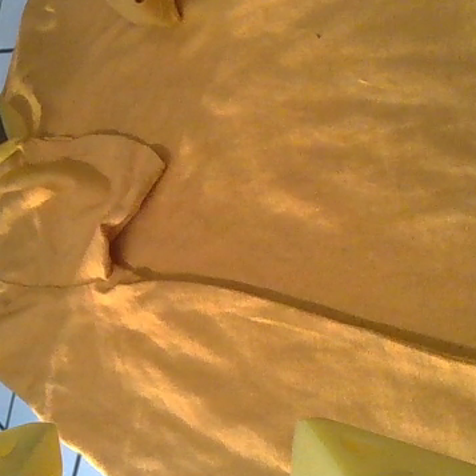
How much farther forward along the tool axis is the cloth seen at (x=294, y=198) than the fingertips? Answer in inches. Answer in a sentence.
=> To be level with the cloth seen at (x=294, y=198), the gripper must still advance 5.6 inches.
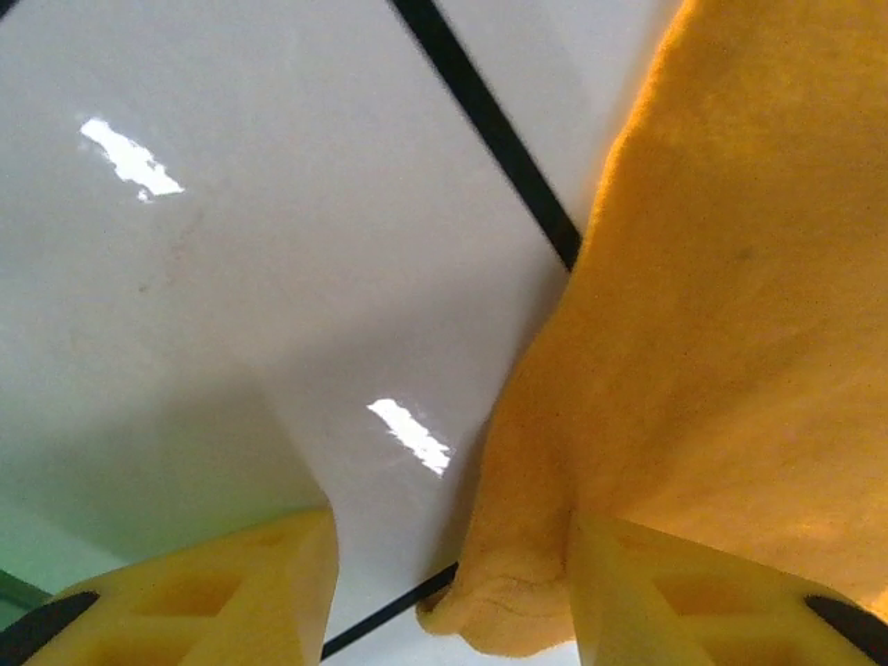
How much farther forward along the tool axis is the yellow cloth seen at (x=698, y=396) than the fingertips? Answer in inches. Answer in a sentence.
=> To be level with the yellow cloth seen at (x=698, y=396), the gripper must still advance 0.2 inches.
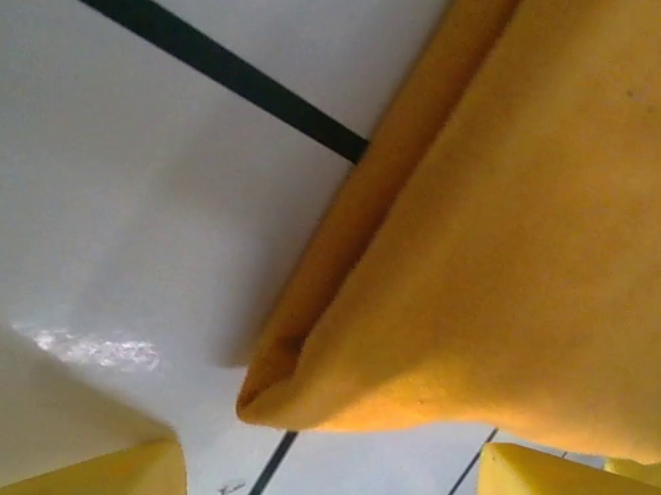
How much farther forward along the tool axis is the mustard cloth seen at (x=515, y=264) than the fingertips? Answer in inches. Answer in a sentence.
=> To be level with the mustard cloth seen at (x=515, y=264), the gripper must still advance 1.0 inches.
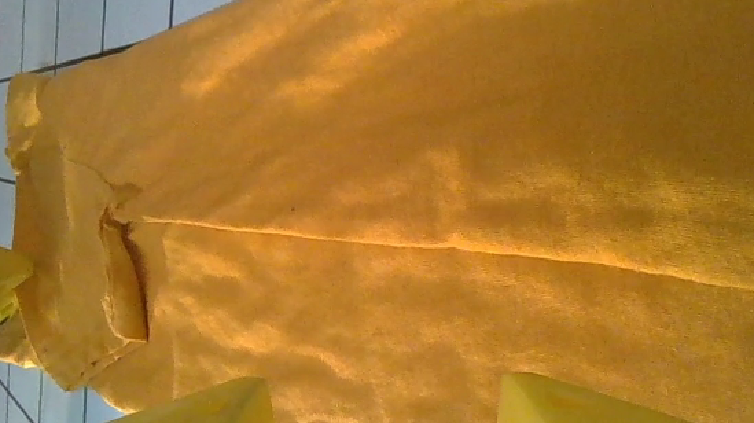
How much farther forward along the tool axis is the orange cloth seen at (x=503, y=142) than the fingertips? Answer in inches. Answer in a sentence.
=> To be level with the orange cloth seen at (x=503, y=142), the gripper must still advance 3.0 inches.
